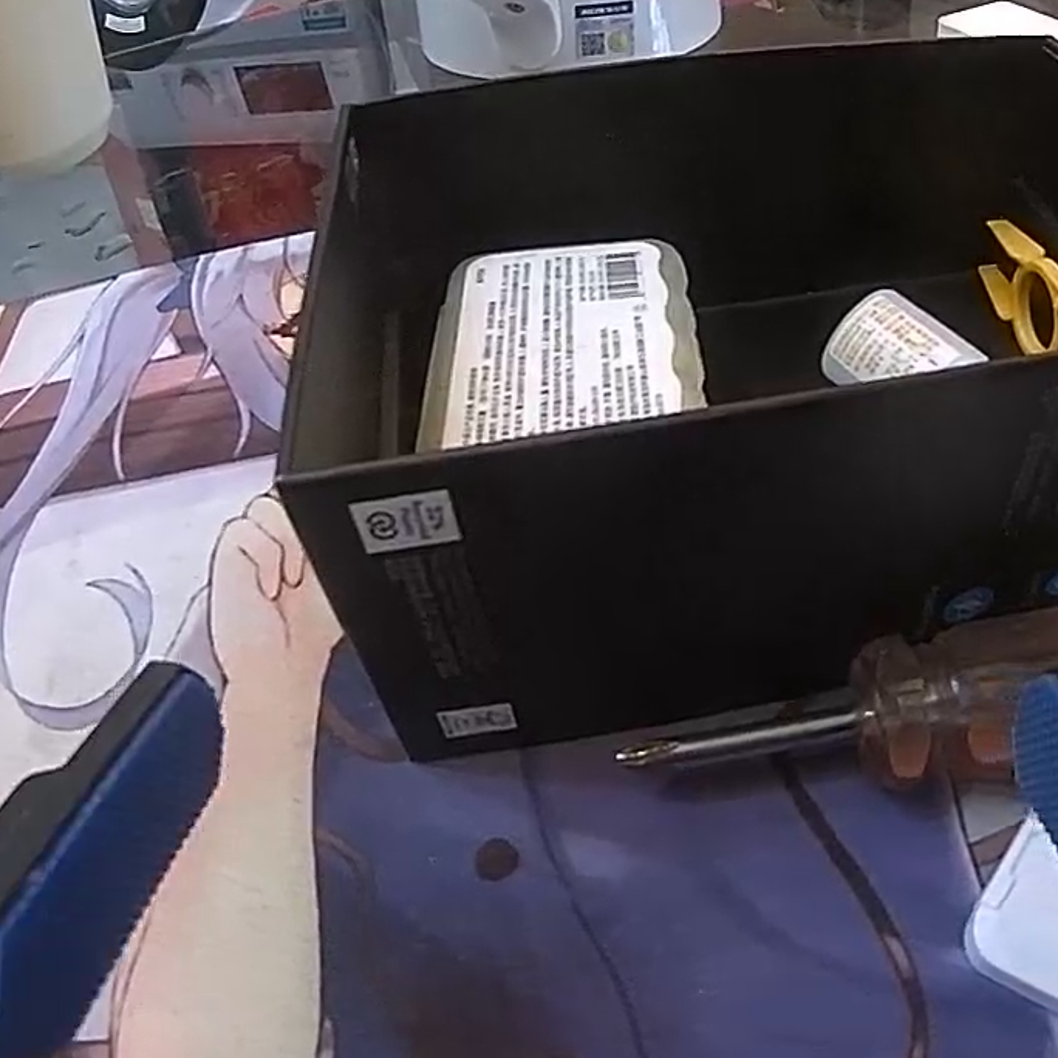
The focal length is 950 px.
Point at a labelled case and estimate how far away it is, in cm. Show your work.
Pixel: (562, 339)
Edge pixels: (434, 358), (693, 317)
Size in the image = √((693 - 434)² + (358 - 317)²) = 262 px
Real size ≈ 5.3 cm
Distance from the camera = focal length · real size / size in the image = 950 · 5.3 / 262 = 19.2 cm
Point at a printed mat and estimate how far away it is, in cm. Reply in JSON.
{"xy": [37, 604], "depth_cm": 18.8}
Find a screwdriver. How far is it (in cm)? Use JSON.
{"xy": [871, 712], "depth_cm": 13.9}
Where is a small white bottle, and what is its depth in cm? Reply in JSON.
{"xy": [896, 339], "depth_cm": 20.5}
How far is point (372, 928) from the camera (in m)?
0.135
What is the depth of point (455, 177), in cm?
21.0
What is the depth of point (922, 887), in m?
0.135
